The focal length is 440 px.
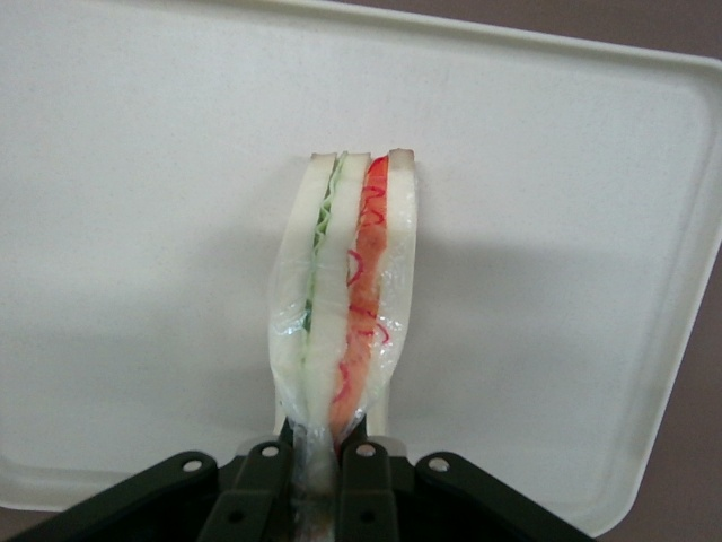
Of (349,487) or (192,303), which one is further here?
(192,303)

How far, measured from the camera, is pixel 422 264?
22.1 cm

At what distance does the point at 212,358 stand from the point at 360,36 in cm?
17.3

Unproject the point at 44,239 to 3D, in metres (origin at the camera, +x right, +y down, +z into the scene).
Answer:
(-0.155, -0.018, 0.211)

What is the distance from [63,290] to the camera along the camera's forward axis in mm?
217

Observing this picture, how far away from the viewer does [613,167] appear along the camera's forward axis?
212 mm

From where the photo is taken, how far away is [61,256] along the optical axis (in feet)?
0.699

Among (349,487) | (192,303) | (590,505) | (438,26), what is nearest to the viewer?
(349,487)

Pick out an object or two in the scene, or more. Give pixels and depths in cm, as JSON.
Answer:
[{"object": "sandwich", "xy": [344, 306], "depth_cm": 14.4}]

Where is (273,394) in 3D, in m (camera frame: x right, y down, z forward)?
(-0.049, 0.064, 0.237)

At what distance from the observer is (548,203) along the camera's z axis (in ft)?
0.707

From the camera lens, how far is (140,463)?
0.244 meters

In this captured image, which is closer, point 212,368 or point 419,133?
point 419,133

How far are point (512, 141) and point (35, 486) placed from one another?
31.3 cm

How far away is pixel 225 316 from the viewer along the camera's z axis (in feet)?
0.737

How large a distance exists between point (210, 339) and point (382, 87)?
0.495 feet

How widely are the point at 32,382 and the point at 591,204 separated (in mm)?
302

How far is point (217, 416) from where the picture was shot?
239 mm
